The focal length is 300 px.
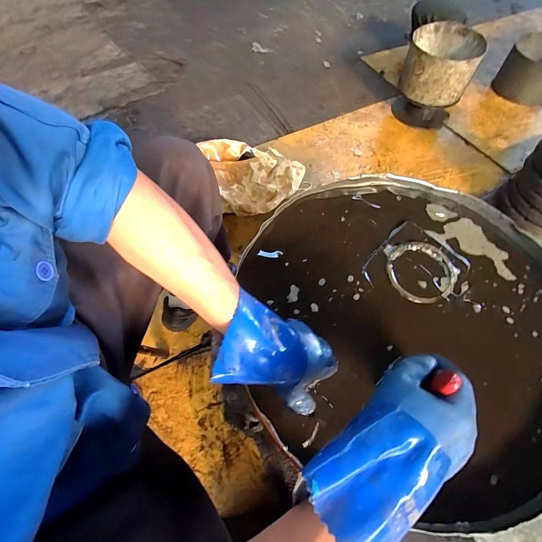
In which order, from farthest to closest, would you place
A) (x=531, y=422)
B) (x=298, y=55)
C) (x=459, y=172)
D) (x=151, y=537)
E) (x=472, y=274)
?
(x=298, y=55) → (x=459, y=172) → (x=472, y=274) → (x=531, y=422) → (x=151, y=537)

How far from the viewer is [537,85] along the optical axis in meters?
1.38

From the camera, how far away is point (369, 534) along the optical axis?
0.20m

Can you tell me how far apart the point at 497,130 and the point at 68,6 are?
93.52 inches

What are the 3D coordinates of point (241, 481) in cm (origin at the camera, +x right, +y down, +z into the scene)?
(-7.1, 50.0, 71.3)

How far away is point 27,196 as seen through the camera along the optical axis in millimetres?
234

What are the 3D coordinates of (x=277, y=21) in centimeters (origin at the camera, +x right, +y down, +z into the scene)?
(3.6, -142.8, 171.6)

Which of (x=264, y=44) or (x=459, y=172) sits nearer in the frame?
(x=459, y=172)

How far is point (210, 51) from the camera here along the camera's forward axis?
1.57 m

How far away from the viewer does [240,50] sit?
1.63m

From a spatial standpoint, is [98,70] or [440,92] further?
[98,70]

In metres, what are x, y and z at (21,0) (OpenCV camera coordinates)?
(-1.448, -1.566, 1.740)

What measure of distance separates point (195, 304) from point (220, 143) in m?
0.92

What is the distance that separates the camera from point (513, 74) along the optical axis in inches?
56.58

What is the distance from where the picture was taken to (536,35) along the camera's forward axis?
4.839 feet

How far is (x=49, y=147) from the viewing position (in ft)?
0.74

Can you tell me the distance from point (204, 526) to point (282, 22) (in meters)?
2.21

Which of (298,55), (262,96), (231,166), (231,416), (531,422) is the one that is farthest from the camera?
(298,55)

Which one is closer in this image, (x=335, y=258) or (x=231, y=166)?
(x=335, y=258)

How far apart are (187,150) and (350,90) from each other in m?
1.34

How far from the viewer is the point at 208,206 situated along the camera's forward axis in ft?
1.72

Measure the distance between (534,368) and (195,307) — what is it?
521mm

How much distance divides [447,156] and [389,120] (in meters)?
0.31
